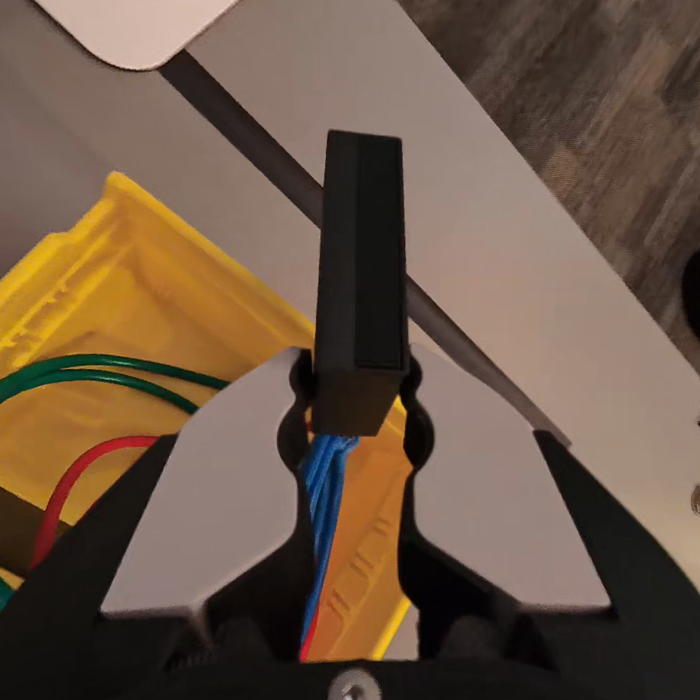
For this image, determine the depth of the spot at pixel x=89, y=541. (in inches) 2.8 in
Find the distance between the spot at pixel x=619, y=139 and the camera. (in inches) 58.7 in
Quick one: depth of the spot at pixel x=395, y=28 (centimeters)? 36.1 cm
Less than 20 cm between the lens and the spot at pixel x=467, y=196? no
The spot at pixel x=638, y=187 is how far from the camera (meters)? 1.499 m
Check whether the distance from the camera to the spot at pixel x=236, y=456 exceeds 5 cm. yes
